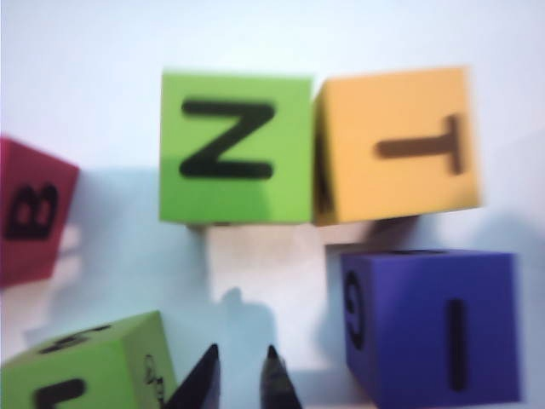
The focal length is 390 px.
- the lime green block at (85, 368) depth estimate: 12.3 centimetres
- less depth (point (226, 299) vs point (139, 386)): point (139, 386)
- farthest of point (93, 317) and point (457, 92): point (93, 317)
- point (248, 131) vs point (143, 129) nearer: point (248, 131)
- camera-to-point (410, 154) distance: 13.2 centimetres
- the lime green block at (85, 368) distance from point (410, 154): 12.7 centimetres
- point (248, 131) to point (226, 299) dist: 8.4 centimetres
